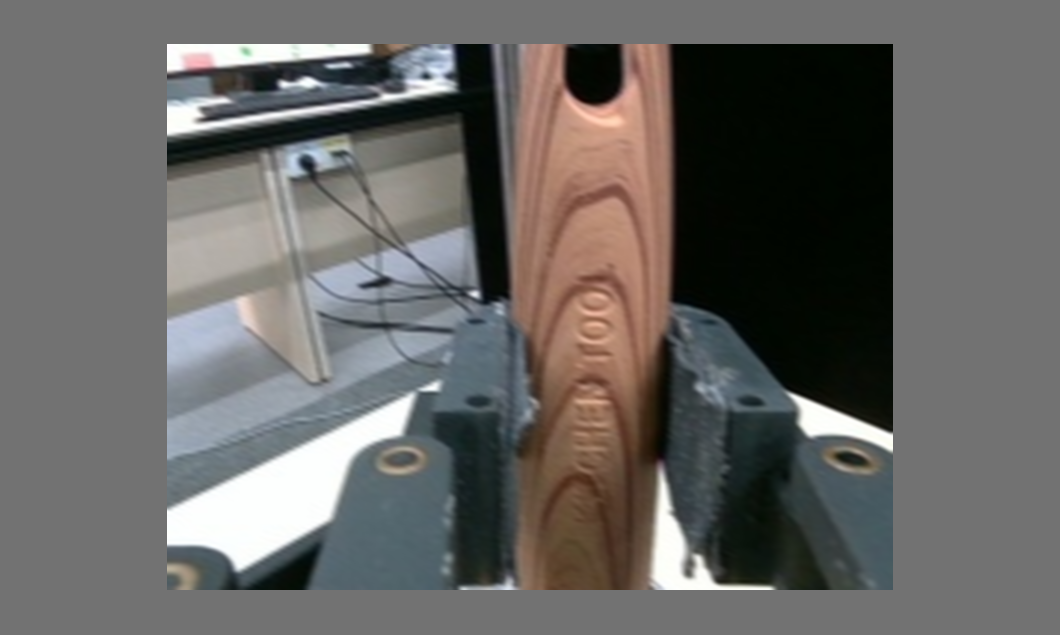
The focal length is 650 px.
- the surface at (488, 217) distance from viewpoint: 1.3 m
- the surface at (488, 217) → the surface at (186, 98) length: 1.0 m
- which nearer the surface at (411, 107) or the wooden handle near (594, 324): The wooden handle near (594, 324)
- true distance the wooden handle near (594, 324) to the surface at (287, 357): 1.9 m
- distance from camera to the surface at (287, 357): 1.8 m
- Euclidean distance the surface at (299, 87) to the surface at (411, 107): 0.7 m
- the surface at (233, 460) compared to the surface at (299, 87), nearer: The surface at (233, 460)
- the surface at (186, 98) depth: 1.7 m
